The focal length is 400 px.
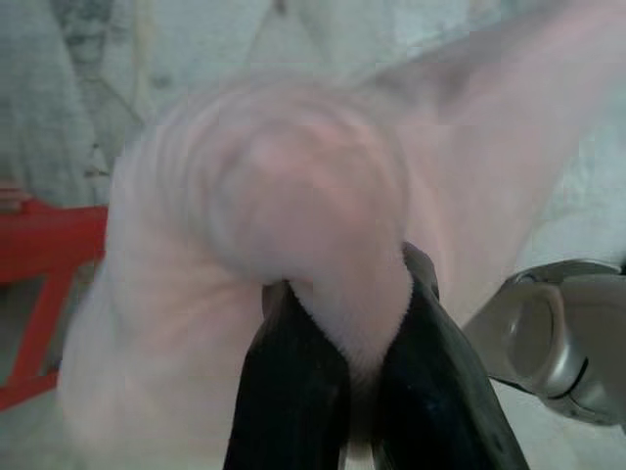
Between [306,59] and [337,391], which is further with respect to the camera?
[306,59]

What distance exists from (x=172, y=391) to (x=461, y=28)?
2.313 ft

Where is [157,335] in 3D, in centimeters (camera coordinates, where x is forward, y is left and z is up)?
(11.5, 4.6, -3.0)

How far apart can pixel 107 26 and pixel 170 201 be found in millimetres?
817

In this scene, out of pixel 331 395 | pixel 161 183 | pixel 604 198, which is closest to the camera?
pixel 331 395

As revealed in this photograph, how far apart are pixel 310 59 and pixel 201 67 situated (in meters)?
0.197

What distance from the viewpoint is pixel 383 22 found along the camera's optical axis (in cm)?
65.3

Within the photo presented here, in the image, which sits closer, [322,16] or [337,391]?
[337,391]

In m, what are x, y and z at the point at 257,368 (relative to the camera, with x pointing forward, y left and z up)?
(0.056, 0.008, -0.019)

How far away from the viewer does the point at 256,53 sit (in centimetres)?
68.6

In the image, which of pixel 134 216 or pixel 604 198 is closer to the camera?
pixel 134 216

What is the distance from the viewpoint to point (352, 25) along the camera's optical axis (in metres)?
0.659

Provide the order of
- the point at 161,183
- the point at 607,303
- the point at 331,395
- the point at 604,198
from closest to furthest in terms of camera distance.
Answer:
the point at 331,395, the point at 161,183, the point at 607,303, the point at 604,198

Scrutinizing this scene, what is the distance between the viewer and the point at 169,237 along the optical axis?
0.104m

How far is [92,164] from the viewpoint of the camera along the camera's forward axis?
77.2 centimetres

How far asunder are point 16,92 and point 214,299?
3.113ft

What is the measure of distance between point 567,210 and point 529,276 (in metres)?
0.446

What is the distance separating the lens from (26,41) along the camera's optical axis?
2.587 ft

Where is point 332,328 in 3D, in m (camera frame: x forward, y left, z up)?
(0.058, -0.002, -0.014)

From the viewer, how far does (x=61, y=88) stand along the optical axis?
0.778 metres

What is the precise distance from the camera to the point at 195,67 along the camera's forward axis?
2.333 ft

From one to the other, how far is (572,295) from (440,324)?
25.5 centimetres

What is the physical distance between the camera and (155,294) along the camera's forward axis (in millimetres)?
111
